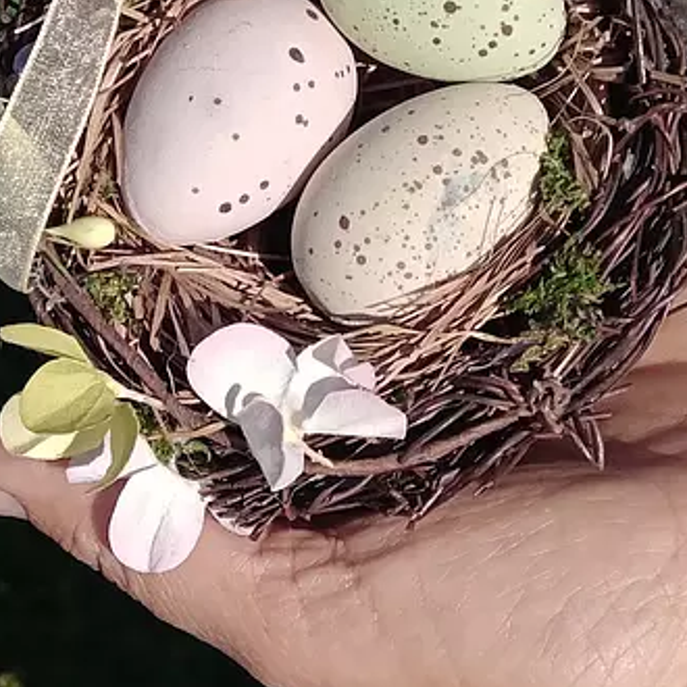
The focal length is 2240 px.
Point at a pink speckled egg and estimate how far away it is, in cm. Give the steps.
Pixel: (234, 115)
Opposite edges: (146, 234), (317, 9)
Size in the image = √((317 - 146)² + (234 - 9)²) = 283 px
Actual size ≈ 3.6 cm
Depth = focal length × actual size / size in the image = 2240 × 3.6 / 283 = 28.5 cm
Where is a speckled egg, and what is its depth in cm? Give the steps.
Pixel: (417, 194)
Opposite edges: (300, 284), (540, 103)
Size in the image = √((540 - 300)² + (284 - 103)²) = 301 px
Actual size ≈ 3.8 cm
Depth = focal length × actual size / size in the image = 2240 × 3.8 / 301 = 28.3 cm
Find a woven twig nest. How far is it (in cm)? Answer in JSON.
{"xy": [465, 323], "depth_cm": 28.3}
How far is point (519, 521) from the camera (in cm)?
28.3
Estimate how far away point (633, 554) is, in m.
0.280
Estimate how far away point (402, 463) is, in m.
0.269
